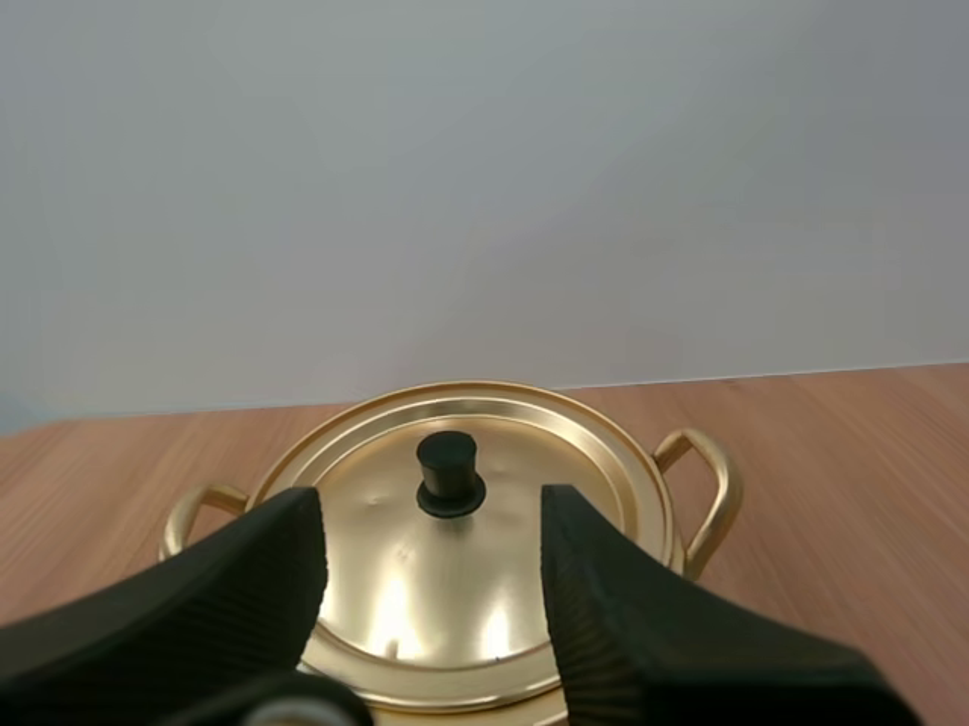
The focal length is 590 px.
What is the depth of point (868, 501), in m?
0.32
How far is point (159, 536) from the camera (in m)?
0.33
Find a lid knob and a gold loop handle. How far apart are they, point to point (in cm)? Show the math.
Lid knob: at (451, 487), depth: about 21.4 cm
Gold loop handle: at (685, 439), depth: about 23.7 cm
Difference across the image: about 9.3 cm
Depth difference = 23.7 - 21.4 = 2.3 cm
Total distance = sqrt(difference across the image^2 + depth difference^2) = sqrt(9.3^2 + 2.3^2) = 9.6 cm
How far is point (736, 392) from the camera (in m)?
0.43
